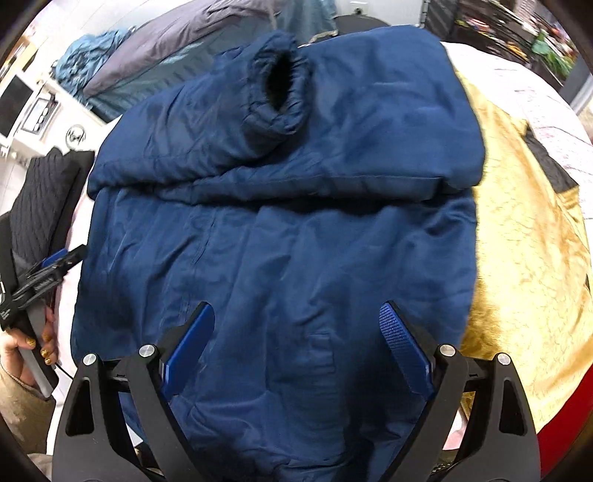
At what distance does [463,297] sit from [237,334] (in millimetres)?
204

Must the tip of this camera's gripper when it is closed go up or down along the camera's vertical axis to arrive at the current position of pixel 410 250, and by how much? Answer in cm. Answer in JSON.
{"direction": "up", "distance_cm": 2.9}

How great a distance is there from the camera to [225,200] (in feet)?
0.851

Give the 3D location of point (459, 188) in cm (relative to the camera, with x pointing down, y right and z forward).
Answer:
(-3.6, 11.5, 12.6)

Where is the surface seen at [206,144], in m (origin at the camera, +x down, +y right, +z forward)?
(-0.108, -0.100, 0.229)

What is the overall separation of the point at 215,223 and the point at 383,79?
0.805 feet

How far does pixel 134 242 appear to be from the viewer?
25.4 centimetres

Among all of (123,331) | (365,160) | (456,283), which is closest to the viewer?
(456,283)

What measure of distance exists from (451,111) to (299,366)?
10.45 inches

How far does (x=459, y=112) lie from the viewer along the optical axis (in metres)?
0.128

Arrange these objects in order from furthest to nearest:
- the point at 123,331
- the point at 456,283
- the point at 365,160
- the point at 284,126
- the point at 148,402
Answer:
the point at 123,331 > the point at 284,126 > the point at 365,160 > the point at 456,283 > the point at 148,402

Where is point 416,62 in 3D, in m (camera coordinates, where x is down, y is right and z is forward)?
(-0.170, 0.116, 0.145)

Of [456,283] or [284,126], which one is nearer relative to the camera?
[456,283]

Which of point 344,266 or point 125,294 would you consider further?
point 125,294

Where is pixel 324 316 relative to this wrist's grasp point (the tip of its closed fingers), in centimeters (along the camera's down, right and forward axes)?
(3.1, 2.5, 6.1)

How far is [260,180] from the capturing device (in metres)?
0.210

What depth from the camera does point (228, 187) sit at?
23.6 cm

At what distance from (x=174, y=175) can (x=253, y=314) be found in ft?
0.633

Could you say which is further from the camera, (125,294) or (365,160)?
(125,294)

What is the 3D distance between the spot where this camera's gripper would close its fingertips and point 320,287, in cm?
6.7

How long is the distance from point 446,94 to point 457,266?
0.473 ft

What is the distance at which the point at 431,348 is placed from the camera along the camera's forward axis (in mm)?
69

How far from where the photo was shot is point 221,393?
0.199 metres

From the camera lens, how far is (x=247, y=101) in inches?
7.02

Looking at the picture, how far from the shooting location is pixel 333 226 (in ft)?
0.657

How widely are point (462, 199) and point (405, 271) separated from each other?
0.071 m

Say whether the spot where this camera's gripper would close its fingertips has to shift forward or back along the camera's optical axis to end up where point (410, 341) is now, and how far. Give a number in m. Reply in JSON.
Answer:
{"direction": "back", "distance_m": 0.054}
